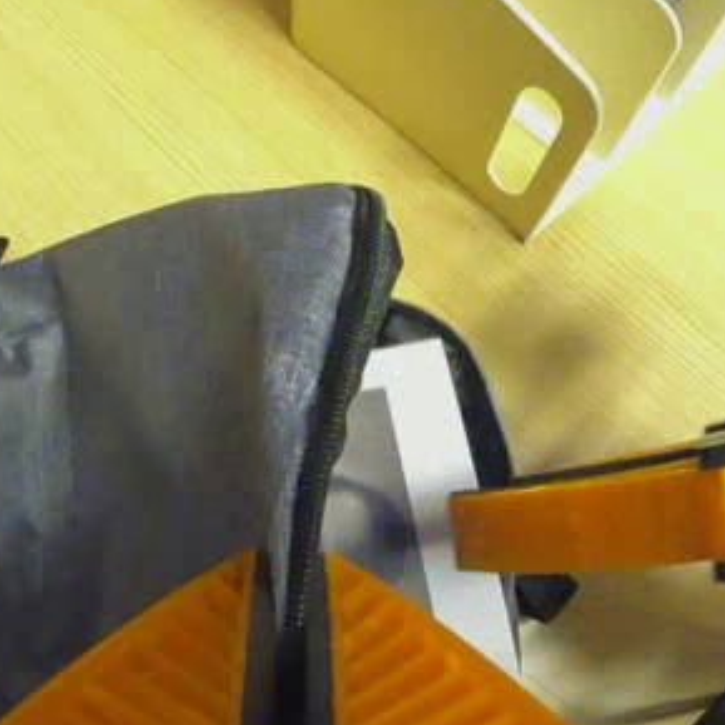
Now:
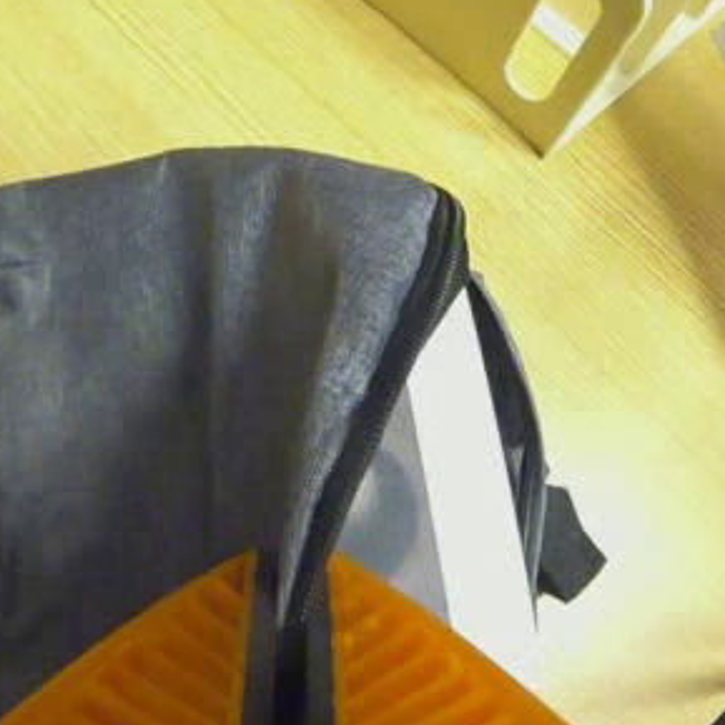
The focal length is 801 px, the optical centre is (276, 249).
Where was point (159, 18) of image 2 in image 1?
[184, 126]
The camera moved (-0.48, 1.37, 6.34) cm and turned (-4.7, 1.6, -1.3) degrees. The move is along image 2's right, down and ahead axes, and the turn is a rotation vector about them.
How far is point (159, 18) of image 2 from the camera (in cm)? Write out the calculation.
Same point in image 1: (184, 126)
Lens distortion: too large to triangulate
Estimated depth: about 40.7 cm
